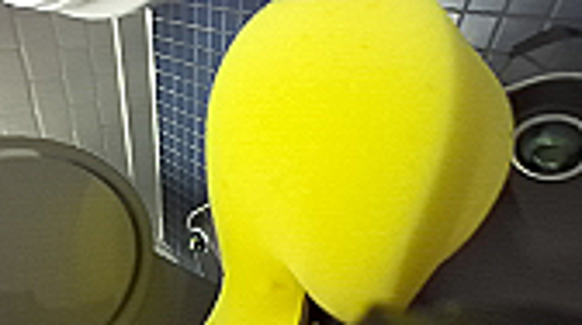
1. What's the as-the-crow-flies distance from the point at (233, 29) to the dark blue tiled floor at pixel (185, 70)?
0.214 metres
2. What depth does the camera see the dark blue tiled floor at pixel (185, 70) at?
0.832 metres
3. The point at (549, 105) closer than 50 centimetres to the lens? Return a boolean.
true
